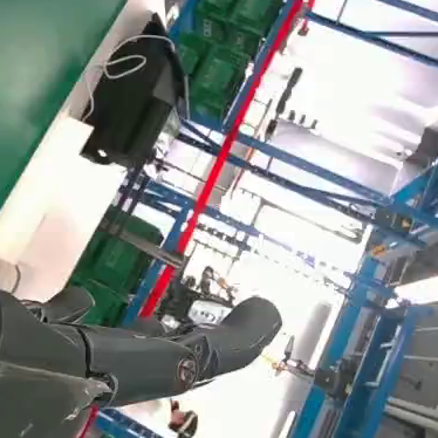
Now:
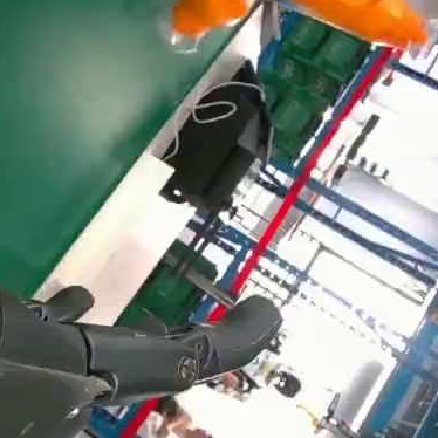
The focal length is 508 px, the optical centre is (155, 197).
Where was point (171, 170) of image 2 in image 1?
[90, 129]
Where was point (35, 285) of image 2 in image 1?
out of view
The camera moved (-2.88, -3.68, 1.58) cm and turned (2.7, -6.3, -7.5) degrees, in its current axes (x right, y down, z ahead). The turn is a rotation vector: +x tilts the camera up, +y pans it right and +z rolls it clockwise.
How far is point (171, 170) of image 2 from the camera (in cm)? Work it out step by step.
In image 1: (90, 129)
Lens distortion: small
Corrected for the turn = (90, 129) rotated by (-2.7, 6.3, 7.5) degrees = (154, 149)
Parallax in y = 149 - 170 = -21 px
Pixels from centre = 149 - 197 = -48 px
Depth = (focal length * move down - pixels from centre * move ahead) / parallax = (508 * (-3.68) - (-48) * 1.58) / (-21) = (-1869.44 - (-75.84)) / (-21) = -1793.6 / (-21) = 85.4 cm
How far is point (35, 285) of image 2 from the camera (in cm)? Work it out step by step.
In image 1: out of view, so can't triangulate
Depth by eye: about 73.5 cm
